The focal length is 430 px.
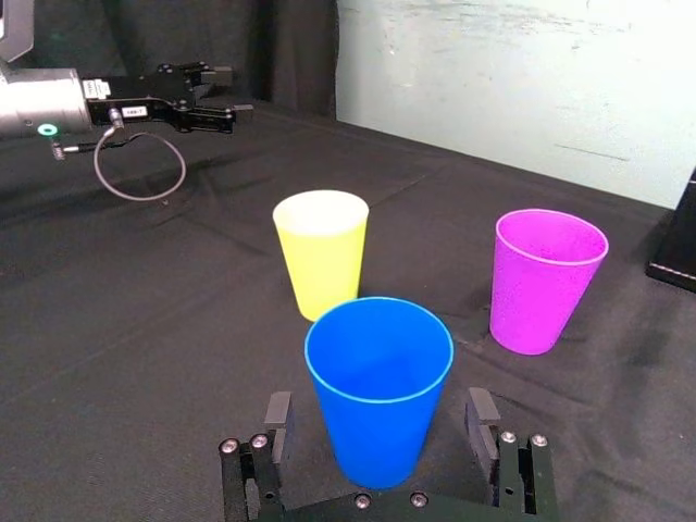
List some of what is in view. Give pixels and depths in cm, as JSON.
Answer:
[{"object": "small white label", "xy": [129, 112], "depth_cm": 40.4}]

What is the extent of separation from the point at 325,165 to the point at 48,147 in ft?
1.475

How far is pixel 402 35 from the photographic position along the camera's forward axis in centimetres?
88.5

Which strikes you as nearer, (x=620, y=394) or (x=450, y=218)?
(x=620, y=394)

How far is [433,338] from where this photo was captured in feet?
0.659

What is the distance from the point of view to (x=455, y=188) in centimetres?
50.4

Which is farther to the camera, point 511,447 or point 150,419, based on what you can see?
point 150,419

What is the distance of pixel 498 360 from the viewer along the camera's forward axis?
0.283 meters

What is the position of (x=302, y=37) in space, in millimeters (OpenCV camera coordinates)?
(-105, -490, 905)

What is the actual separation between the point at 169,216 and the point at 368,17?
2.352ft

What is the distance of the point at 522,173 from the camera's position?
53.3 centimetres

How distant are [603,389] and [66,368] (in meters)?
0.348

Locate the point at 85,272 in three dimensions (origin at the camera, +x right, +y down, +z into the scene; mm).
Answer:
(-238, 4, 378)

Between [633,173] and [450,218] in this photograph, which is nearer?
[450,218]

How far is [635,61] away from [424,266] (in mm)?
534

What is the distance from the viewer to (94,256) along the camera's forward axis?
15.76 inches

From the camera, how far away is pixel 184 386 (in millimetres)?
271

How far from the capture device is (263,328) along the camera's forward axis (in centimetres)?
31.3
